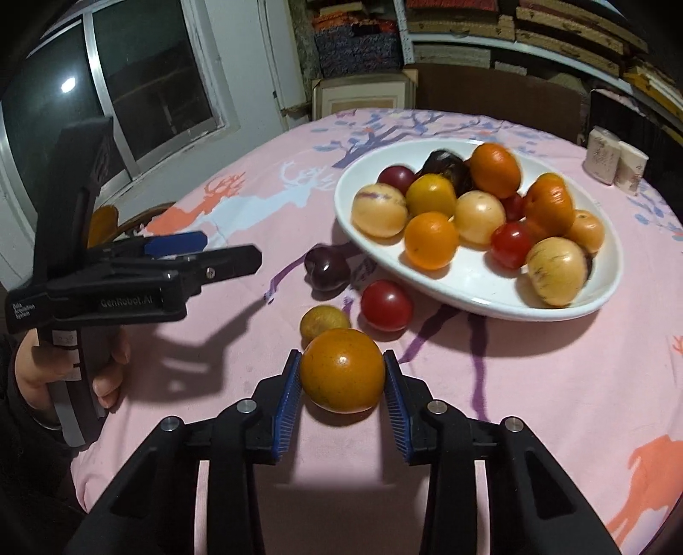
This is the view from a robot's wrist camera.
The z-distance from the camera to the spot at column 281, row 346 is 6.2 in.
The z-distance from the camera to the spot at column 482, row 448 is 2.4 in.
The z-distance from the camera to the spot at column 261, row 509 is 3.6 in.
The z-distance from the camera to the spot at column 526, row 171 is 8.8 in.
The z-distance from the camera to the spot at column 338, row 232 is 8.9 in.
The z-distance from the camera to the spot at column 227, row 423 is 2.6 in.
